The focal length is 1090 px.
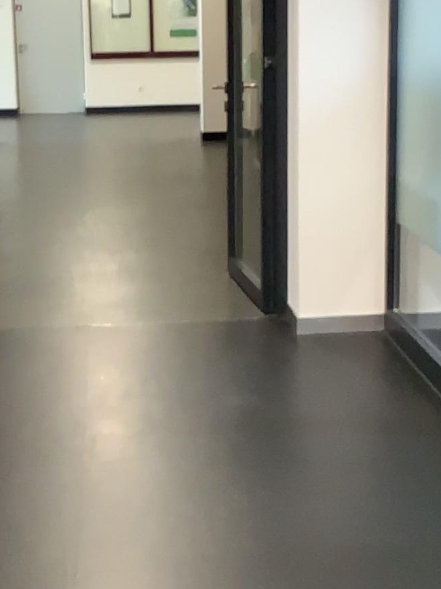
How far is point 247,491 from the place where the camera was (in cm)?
340

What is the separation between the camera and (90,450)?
3.70m

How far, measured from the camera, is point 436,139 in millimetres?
4729

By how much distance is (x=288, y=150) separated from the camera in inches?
184

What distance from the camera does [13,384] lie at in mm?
4304

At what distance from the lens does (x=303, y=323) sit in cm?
499

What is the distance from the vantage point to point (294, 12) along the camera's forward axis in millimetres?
4619

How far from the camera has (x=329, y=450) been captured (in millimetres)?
3699

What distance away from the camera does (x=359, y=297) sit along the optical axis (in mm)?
4988
